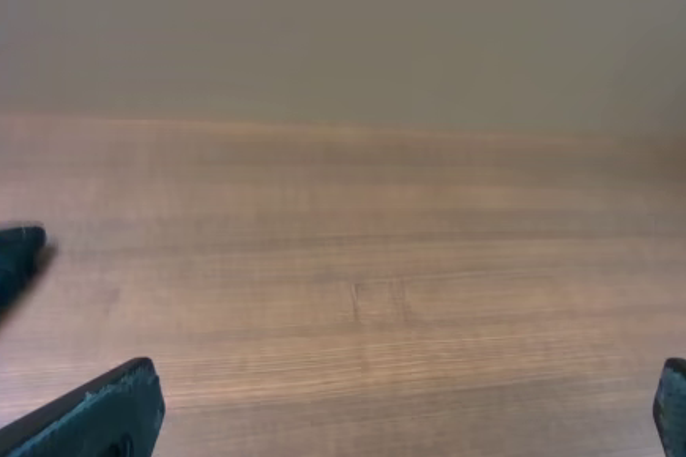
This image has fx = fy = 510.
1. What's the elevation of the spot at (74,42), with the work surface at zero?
Roughly 0.081m.
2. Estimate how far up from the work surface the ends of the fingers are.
Roughly 0.186m.
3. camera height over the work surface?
Roughly 0.265m.
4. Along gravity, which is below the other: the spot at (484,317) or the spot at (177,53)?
The spot at (484,317).
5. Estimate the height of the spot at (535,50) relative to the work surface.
Roughly 0.112m.
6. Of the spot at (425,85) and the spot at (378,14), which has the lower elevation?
The spot at (425,85).
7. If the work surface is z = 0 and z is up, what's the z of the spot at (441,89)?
Roughly 0.054m.
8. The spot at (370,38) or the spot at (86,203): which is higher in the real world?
The spot at (370,38).
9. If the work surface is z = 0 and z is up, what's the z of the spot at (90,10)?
Roughly 0.113m.
